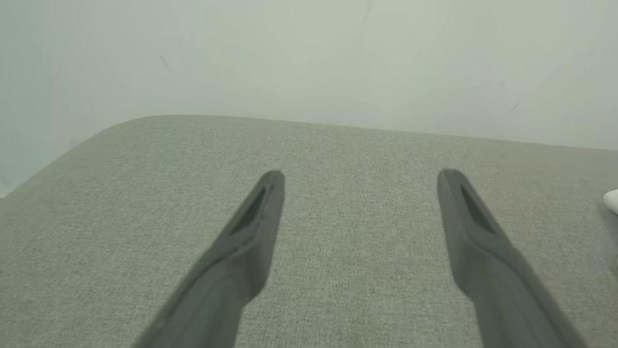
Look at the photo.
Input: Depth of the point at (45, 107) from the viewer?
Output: Depth: 701 millimeters.
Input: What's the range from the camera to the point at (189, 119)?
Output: About 510 millimeters from the camera.
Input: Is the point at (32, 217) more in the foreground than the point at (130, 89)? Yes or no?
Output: Yes.
